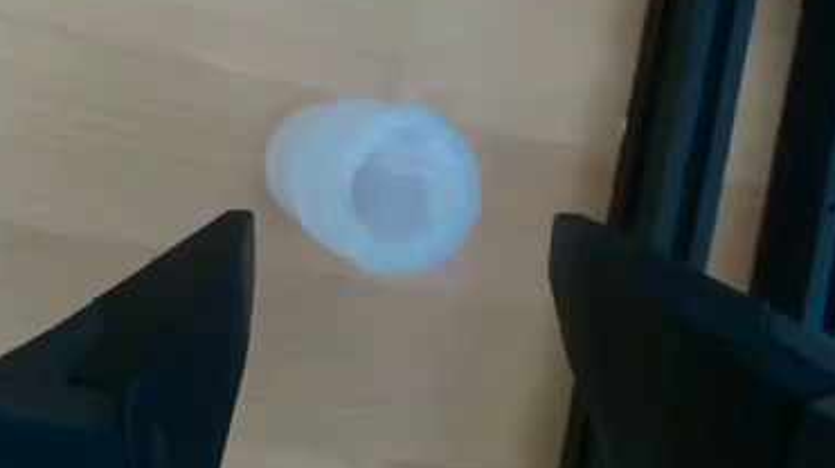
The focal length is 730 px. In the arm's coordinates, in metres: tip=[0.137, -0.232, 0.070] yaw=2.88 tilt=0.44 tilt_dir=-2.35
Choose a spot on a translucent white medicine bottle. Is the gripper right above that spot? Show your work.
Translucent white medicine bottle: pixel (372, 181)
Going straight down, the gripper lands at: (363, 231)
Gap right in the image ≈ 0.002 m
Gap up in the image ≈ 0.010 m
Image right, in the arm's axes = (cos(yaw), sin(yaw)) = (cos(2.88), sin(2.88)) = (-0.966, 0.259)
Image up, in the arm's axes = (-sin(yaw), cos(yaw)) = (-0.259, -0.966)
Move = gap right · image right + gap up · image up = 0.002 · (-0.966, 0.259) + 0.010 · (-0.259, -0.966) = (-0.005, -0.009) m
Target = tip + move = (0.137, -0.232) + (-0.005, -0.009) = (0.132, -0.241) m
Length of the move = √((-0.005)² + (-0.009)²) = 0.010 m
Lined up (within 0.02 m)? 0.010 < 0.02, so yes
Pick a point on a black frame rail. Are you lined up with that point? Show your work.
Black frame rail: pixel (698, 59)
Going straight down, the gripper lands at: (363, 231)
Gap right in the image ≈ 0.109 m
Gap up in the image ≈ 0.040 m
Image right, in the arm's axes = (cos(yaw), sin(yaw)) = (cos(2.88), sin(2.88)) = (-0.966, 0.259)
Image up, in the arm's axes = (-sin(yaw), cos(yaw)) = (-0.259, -0.966)
Move = gap right · image right + gap up · image up = 0.109 · (-0.966, 0.259) + 0.040 · (-0.259, -0.966) = (-0.116, -0.010) m
Target = tip + move = (0.137, -0.232) + (-0.116, -0.010) = (0.021, -0.242) m
Length of the move = √((-0.116)² + (-0.010)²) = 0.116 m
Lined up (within 0.02 m)? 0.116 ≥ 0.02, so no
